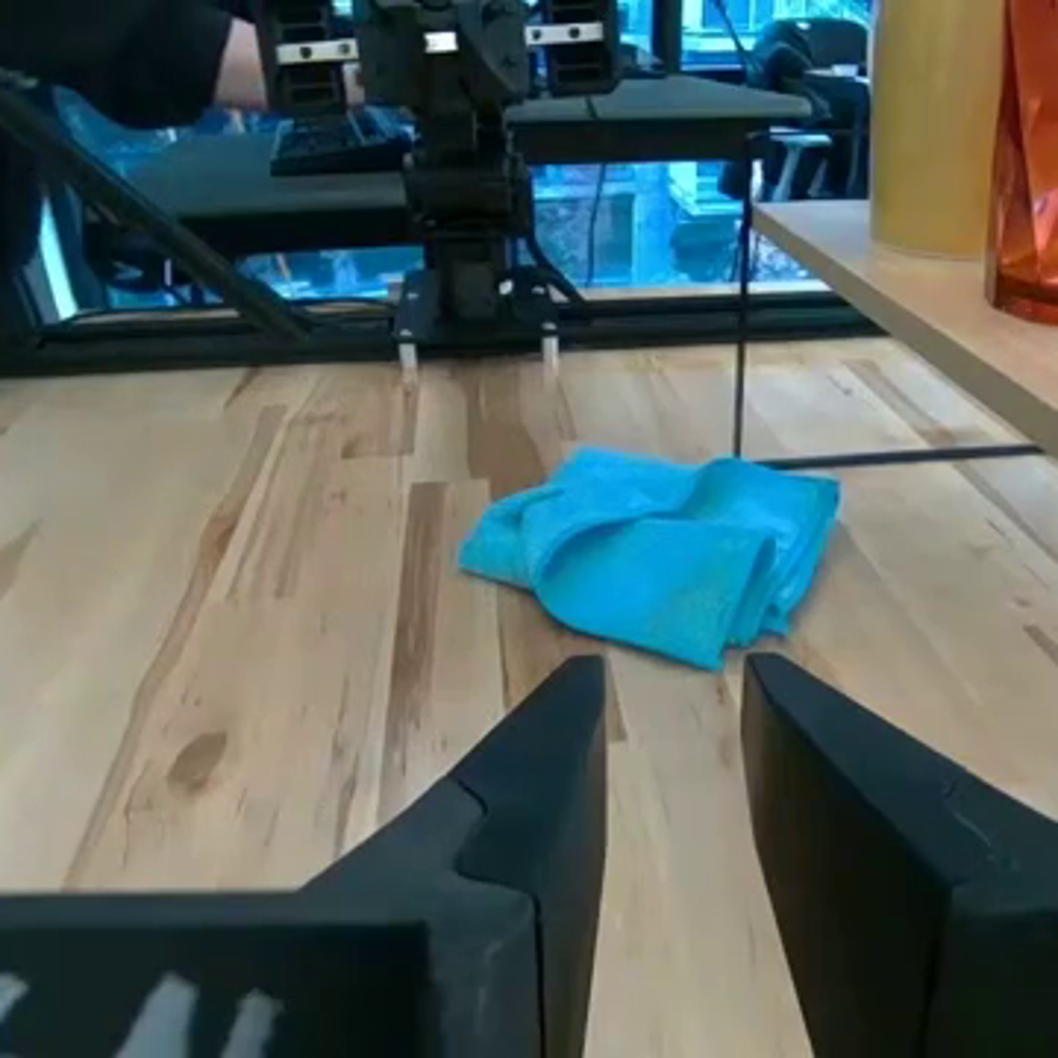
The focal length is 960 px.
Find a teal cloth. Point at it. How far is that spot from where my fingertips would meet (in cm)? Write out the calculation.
Where the fingertips would meet: at (686, 694), depth ~ 10.9 cm
Teal cloth: at (665, 553), depth ~ 41.3 cm
Forward = object depth - fingertip depth = 41.3 - 10.9 = 30.4 cm
Right of the fingertips ~ 2.1 cm
Down from the fingertips ~ -0.9 cm
Straight-line distance = sqrt(forward**2 + right**2 + down**2) = sqrt(30.4**2 + 2.1**2 + (-0.9)**2) = 30.5 cm
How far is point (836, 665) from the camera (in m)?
0.384
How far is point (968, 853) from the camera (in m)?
0.062
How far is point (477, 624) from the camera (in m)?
0.412
